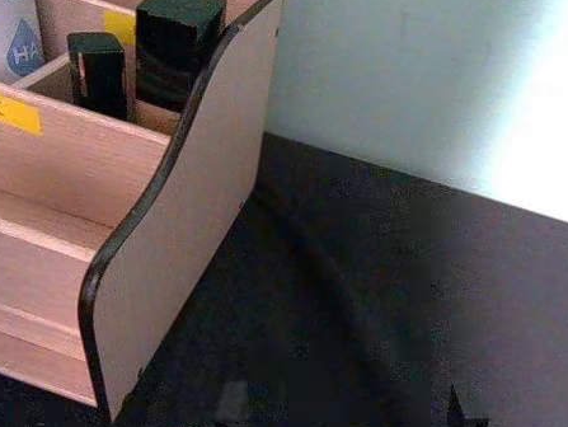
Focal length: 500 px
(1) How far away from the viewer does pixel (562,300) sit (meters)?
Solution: 0.328 m
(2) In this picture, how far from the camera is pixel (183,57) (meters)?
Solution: 0.209 m
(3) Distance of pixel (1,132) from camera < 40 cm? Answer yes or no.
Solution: Yes
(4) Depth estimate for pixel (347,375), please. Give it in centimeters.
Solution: 25.8 cm
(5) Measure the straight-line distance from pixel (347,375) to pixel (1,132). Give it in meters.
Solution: 0.200 m
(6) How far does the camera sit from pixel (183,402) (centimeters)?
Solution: 23.5 cm
